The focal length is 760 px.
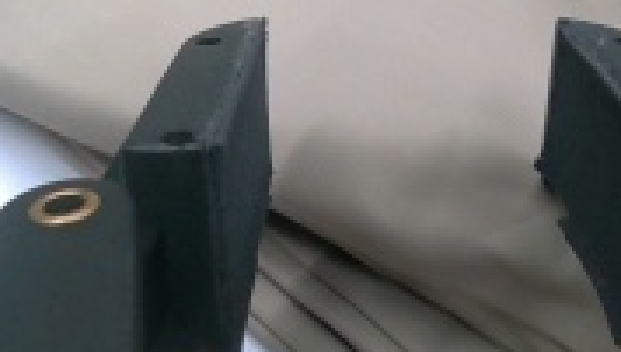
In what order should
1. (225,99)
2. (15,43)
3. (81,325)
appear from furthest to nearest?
(15,43), (225,99), (81,325)

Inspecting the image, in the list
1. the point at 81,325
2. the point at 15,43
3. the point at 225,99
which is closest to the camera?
the point at 81,325

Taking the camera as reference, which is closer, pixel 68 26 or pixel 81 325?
pixel 81 325

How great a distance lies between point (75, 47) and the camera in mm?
134

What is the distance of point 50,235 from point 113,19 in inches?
3.07

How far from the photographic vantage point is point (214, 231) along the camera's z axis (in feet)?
0.257

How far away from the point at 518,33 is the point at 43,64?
0.309 feet

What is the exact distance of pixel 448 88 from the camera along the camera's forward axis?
142mm

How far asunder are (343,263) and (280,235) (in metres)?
0.011

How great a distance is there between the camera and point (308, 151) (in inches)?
4.95

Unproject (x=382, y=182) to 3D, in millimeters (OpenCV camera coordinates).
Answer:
(12, 1, 120)

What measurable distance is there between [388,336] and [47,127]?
0.215ft

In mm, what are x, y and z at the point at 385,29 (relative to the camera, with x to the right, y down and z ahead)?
(15, -30, 153)

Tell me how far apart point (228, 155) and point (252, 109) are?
0.015 meters

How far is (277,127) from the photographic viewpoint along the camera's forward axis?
0.427ft

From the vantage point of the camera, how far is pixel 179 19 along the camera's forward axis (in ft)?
0.475

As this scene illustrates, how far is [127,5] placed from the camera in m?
0.144

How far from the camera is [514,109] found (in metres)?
0.143

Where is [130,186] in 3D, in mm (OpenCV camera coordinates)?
(-18, 1, 78)

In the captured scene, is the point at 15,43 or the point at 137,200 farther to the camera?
the point at 15,43

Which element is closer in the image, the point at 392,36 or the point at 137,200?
the point at 137,200

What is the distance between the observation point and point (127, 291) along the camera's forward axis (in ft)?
0.208
